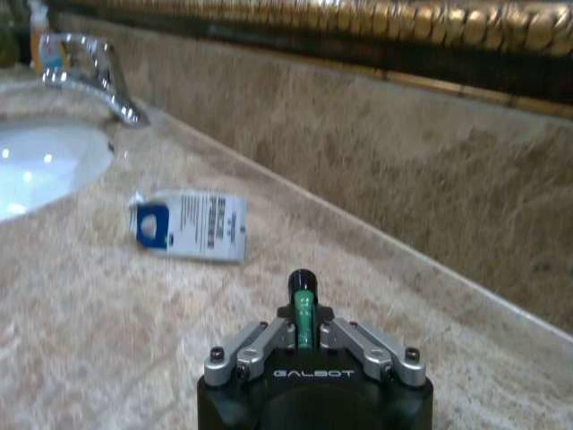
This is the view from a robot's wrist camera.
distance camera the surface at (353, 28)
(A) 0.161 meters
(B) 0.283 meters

B

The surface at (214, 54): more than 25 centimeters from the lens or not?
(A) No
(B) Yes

B

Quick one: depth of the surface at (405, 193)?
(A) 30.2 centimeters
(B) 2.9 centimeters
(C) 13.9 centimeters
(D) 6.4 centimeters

A

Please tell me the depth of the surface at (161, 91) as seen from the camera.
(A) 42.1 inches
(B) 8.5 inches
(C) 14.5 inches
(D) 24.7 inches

D

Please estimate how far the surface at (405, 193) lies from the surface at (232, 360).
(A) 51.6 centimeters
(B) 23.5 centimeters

B

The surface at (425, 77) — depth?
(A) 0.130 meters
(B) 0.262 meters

B

